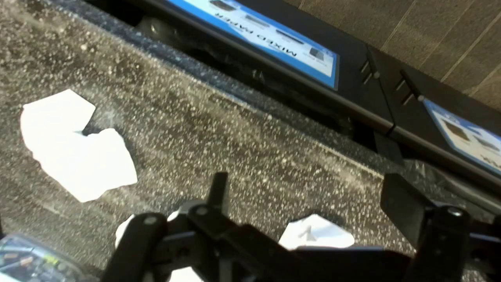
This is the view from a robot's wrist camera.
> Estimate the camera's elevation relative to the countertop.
Roughly 8.5 in.
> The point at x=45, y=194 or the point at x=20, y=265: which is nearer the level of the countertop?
The point at x=45, y=194.
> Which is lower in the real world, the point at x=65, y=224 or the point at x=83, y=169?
The point at x=65, y=224.
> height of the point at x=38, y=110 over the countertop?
Roughly 0.8 in.
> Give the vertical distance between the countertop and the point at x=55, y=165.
Roughly 0.9 in.
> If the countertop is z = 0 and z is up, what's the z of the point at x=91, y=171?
Roughly 1.0 in.
